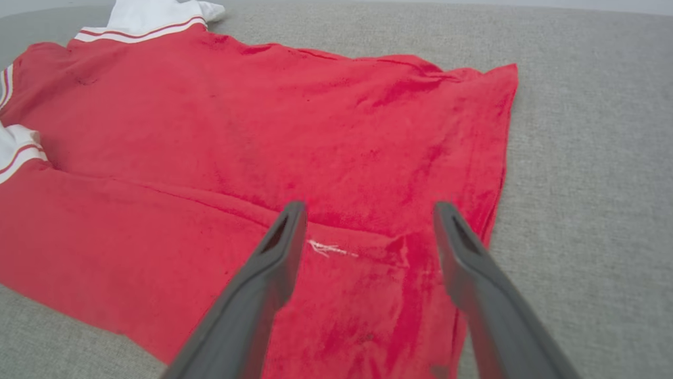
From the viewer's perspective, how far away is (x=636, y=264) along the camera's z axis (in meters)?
0.14

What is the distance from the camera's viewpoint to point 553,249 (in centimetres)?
15.3

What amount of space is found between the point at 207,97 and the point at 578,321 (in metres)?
0.28

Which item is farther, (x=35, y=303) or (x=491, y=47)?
(x=491, y=47)

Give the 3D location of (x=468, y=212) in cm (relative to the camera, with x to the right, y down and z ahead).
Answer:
(7.0, 1.2, 16.7)

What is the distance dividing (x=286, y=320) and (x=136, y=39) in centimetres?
32.5

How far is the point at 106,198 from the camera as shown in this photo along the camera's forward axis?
0.22m

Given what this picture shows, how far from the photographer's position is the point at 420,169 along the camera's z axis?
0.614 feet

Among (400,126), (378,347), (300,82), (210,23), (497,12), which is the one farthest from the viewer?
(210,23)

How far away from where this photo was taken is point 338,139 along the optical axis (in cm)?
21.1

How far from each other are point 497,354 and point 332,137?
0.562 feet

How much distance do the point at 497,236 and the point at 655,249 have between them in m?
0.08

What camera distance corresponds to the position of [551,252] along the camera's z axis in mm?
153

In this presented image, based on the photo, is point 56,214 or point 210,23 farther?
point 210,23

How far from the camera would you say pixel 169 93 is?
273 millimetres

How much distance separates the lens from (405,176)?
186 mm

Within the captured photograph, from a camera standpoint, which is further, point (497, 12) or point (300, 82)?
point (497, 12)

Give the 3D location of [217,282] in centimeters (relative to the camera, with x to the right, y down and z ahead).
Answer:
(-6.2, 4.8, 17.2)

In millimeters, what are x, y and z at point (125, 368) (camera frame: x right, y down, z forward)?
(-103, 88, 162)

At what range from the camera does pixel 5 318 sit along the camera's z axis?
188 millimetres

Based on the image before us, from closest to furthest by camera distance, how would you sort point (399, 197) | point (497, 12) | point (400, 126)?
point (399, 197)
point (400, 126)
point (497, 12)

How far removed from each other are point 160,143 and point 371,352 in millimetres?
200

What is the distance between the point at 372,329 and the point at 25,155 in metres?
0.26
